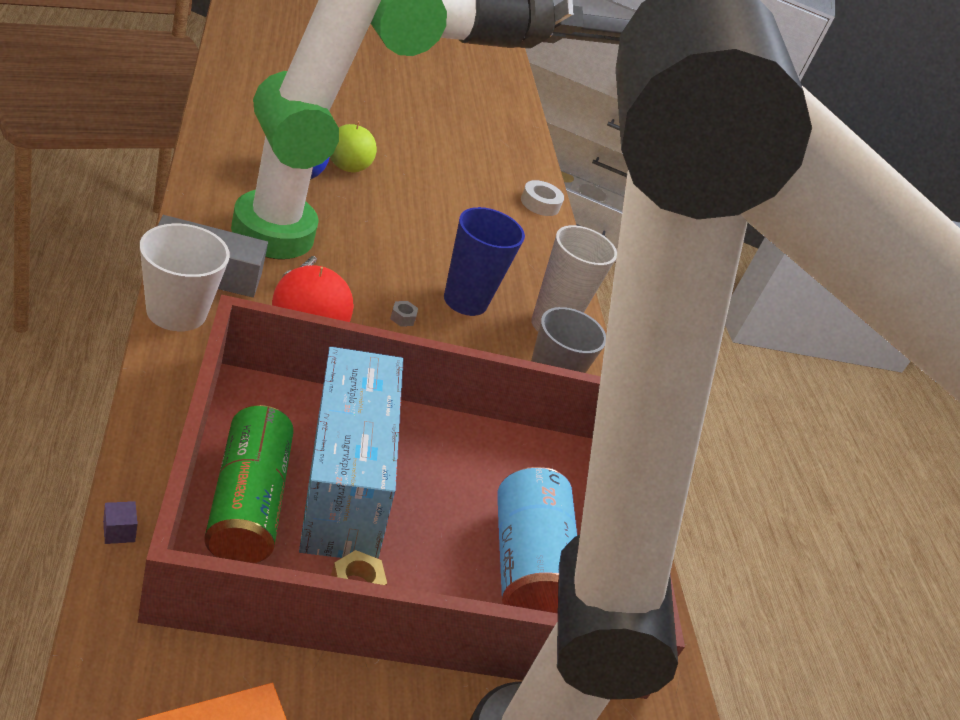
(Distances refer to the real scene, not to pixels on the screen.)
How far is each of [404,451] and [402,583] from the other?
0.149m

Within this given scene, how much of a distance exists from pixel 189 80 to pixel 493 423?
137.9cm

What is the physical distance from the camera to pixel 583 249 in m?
1.139

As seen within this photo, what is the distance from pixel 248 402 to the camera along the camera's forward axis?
93.9 cm

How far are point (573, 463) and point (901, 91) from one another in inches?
91.28

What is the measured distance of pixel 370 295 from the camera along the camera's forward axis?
43.91 inches

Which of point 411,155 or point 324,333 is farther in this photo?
point 411,155

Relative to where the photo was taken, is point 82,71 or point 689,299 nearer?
point 689,299

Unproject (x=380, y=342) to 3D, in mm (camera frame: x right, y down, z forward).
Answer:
(-92, -16, 953)

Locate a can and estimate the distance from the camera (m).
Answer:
(533, 536), 0.833 m

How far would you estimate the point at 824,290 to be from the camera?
2.707m

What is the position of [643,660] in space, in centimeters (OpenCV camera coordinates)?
(9.6, 17.6, 60.2)

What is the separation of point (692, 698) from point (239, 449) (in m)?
0.421

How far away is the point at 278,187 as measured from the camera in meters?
1.073

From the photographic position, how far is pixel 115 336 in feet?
7.011

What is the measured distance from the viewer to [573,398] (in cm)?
100.4

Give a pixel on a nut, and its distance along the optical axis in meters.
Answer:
(404, 313), 1.107 meters

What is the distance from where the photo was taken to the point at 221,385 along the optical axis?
94.5 centimetres
